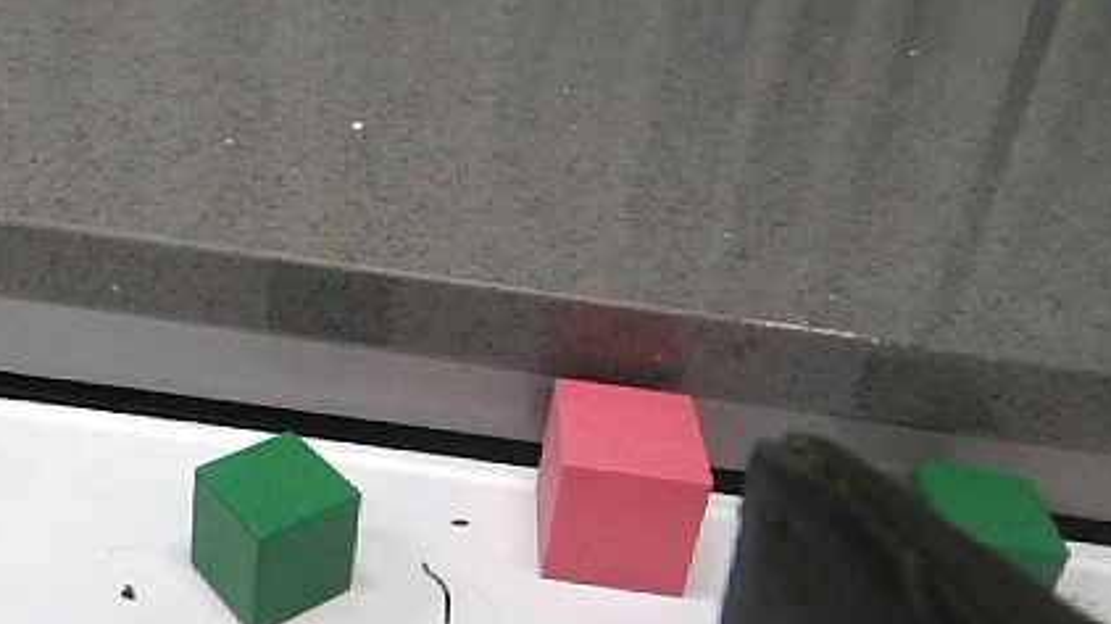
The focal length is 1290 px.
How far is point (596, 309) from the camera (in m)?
0.563
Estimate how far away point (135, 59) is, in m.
0.754
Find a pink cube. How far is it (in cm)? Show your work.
Pixel: (625, 467)
Edge pixels: (611, 586), (637, 390)
Size in pixels = sqrt((637 - 611)**2 + (586 - 390)**2) = 198 px
Physical size ~ 8.2 cm
Distance = focal length * physical size / size in pixels = 1290 * 8.2 / 198 = 53.4 cm
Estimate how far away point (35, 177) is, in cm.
61.1
